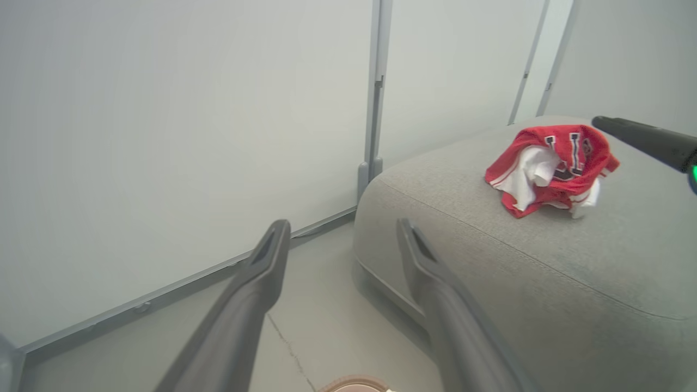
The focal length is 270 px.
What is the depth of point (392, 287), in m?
0.595
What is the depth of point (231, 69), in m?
0.538
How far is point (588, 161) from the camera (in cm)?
37.2
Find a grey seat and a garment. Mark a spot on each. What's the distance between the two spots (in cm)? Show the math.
Grey seat: at (581, 283), depth ≈ 32.9 cm
Garment: at (548, 167), depth ≈ 39.7 cm
Gap across the image ≈ 15.9 cm
Depth gap = 39.7 − 32.9 = 6.8 cm
Straight-line distance = √(gap across the image² + depth gap²) = √(15.9² + 6.8²) = 17.3 cm
